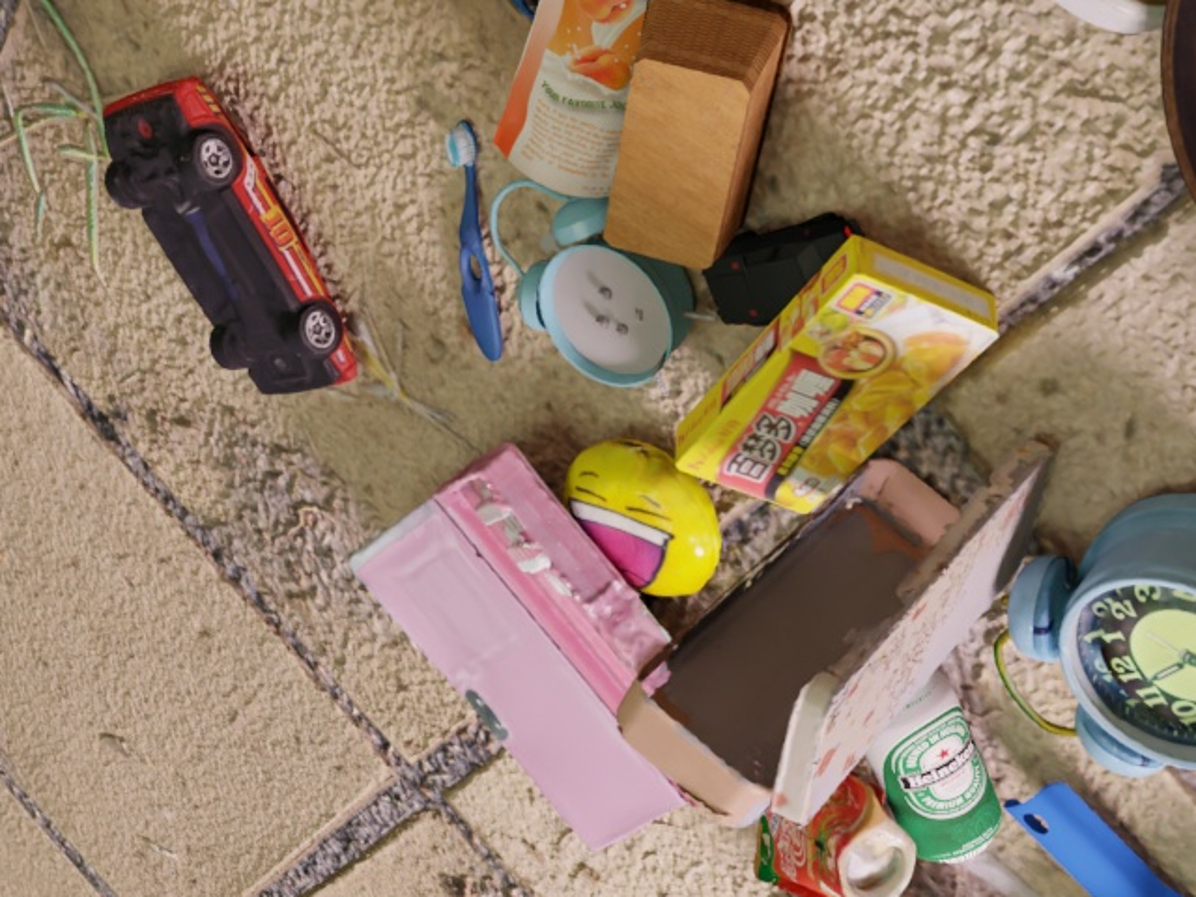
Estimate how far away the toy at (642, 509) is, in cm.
89.0
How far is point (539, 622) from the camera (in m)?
0.918
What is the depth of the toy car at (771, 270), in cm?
76.8
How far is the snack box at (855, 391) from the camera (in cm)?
76.7
